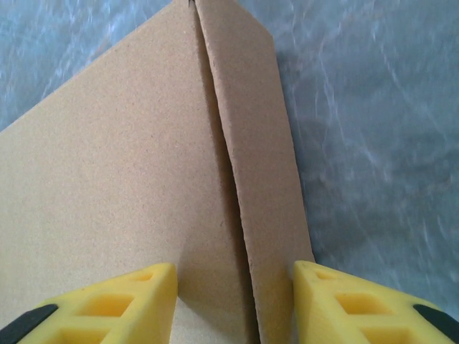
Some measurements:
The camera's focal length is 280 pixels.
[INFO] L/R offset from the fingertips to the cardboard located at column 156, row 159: left: 2.8 cm
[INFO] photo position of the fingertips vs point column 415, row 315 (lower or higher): higher
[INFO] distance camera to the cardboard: 10.2 cm
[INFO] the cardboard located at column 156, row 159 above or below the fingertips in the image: above
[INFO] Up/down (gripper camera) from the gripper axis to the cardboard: up
